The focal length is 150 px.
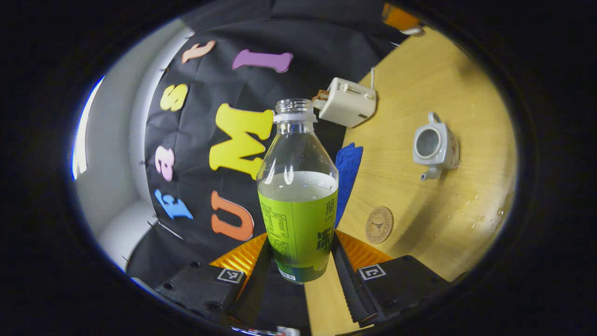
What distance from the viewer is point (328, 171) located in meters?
0.090

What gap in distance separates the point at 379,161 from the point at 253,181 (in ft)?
1.657

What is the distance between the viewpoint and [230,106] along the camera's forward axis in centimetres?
54.9

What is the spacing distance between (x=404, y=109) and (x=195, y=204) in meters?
1.037

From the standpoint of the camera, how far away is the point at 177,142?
605 millimetres

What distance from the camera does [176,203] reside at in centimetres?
69.7

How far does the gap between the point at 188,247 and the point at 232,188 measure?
711mm

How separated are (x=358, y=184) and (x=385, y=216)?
0.612ft

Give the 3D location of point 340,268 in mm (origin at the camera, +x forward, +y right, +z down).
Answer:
(82, 31, 82)

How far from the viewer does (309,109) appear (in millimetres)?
90

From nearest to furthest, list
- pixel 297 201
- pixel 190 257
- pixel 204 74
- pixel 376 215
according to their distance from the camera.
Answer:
pixel 297 201
pixel 376 215
pixel 204 74
pixel 190 257

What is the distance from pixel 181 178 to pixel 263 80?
0.742 metres

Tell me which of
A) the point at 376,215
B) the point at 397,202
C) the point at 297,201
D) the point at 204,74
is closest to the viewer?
the point at 297,201

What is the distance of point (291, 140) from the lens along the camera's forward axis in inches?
3.52

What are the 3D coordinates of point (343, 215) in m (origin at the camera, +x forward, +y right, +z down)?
(0.494, 0.166, 0.186)

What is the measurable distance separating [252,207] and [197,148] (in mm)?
434

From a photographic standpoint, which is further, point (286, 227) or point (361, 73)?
point (361, 73)

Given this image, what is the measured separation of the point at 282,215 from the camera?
8.6 centimetres

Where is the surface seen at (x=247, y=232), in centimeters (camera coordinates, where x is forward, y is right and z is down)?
(68.3, -26.5, 37.1)

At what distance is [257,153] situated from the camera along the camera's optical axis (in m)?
0.593

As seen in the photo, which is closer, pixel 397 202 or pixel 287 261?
pixel 287 261

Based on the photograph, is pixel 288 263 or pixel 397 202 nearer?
pixel 288 263

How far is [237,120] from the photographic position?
56.3 cm
